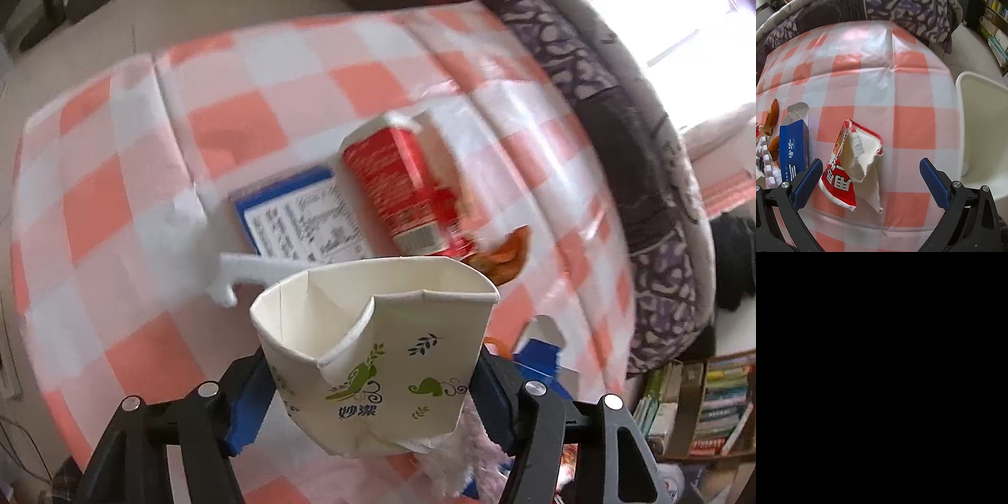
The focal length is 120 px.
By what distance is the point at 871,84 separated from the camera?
0.568 ft

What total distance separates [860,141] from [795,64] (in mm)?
281

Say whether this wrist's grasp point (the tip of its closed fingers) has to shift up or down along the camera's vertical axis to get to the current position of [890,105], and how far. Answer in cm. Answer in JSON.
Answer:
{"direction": "up", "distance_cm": 6.5}

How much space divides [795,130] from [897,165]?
0.144 m

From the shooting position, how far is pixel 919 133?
14.8cm

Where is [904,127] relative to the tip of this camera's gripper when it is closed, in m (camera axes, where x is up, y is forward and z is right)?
(0.036, 0.024, 0.038)

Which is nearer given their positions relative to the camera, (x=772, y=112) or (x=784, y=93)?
(x=772, y=112)

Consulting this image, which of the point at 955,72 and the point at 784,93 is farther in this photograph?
the point at 955,72

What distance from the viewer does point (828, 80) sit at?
0.610ft

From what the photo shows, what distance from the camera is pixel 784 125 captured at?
143mm

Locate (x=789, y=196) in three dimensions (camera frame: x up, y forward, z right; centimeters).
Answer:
(-4.6, 5.0, -5.8)

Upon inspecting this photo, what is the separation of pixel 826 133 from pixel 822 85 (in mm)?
90

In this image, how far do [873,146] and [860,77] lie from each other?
116mm

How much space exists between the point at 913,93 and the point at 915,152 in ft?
0.267

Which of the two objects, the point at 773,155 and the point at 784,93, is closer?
the point at 773,155

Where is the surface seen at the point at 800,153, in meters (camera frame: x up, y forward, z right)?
(-0.036, 0.125, -0.104)

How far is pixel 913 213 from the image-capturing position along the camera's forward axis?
123 millimetres

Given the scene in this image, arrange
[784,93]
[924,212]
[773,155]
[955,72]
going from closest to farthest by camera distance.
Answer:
[924,212]
[773,155]
[784,93]
[955,72]

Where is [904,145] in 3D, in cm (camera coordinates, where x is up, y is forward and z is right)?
(-2.4, 14.7, 2.9)

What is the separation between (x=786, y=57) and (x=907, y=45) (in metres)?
0.357

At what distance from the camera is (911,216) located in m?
0.122

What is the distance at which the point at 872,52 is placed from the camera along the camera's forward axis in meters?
0.190

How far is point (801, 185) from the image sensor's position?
63 mm

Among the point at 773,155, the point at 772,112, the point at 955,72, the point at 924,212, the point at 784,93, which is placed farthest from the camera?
the point at 955,72

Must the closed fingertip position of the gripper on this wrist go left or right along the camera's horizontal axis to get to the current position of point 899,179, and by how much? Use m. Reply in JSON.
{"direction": "right", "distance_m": 0.032}

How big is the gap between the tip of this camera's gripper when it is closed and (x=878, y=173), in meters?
0.026

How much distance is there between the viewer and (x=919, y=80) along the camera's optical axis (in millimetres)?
166
